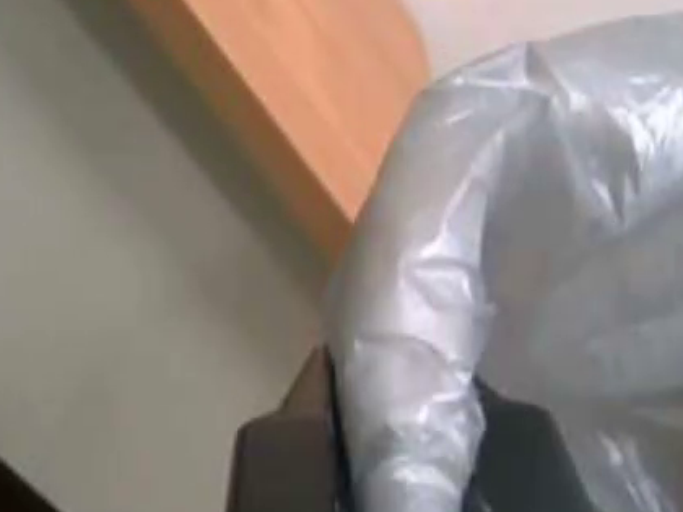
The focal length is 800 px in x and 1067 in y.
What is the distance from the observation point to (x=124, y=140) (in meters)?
0.262

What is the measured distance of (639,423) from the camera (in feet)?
0.547

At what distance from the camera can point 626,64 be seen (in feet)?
0.459

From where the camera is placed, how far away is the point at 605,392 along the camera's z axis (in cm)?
16.3

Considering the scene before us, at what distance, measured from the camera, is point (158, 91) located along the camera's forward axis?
257 millimetres

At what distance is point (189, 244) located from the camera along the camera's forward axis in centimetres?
27.7

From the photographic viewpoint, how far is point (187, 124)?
262 mm

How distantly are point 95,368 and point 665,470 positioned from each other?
20.4 centimetres

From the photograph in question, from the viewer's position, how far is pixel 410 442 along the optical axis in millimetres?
104

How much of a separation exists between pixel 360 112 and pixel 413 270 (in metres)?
0.216

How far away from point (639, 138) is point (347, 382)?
0.061m

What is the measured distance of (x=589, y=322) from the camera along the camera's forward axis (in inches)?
6.15

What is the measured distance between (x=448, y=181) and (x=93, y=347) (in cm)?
20.3

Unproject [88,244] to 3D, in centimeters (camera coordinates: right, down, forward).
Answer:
(-8.8, -0.3, 27.5)

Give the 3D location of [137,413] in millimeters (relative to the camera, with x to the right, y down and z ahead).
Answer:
(-79, 46, 303)

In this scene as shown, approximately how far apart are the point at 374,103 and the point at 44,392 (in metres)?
0.164

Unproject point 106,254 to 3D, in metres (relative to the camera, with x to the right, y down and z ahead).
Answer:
(-0.082, 0.000, 0.277)
